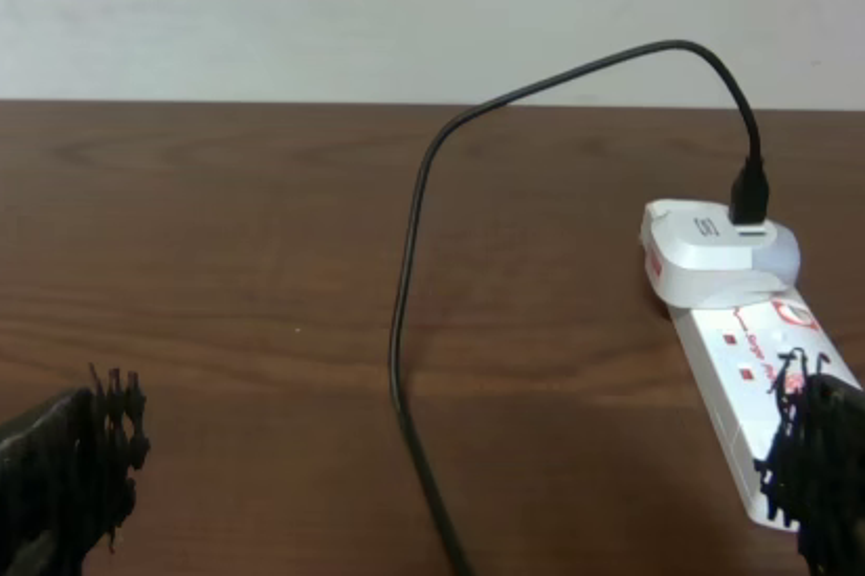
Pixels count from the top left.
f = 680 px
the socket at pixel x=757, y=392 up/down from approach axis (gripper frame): down by 12.3cm
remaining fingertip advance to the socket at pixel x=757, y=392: 15.8cm
